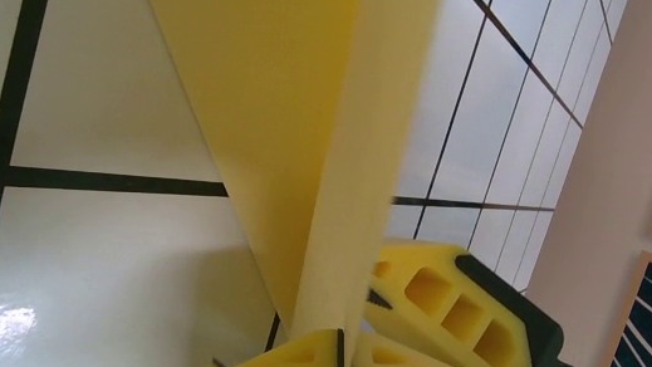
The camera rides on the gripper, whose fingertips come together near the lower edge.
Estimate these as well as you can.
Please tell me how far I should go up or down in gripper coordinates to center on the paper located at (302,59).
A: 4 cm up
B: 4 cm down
A
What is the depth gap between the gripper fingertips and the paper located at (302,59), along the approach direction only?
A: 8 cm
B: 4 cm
A
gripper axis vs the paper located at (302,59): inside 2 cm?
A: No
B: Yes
A
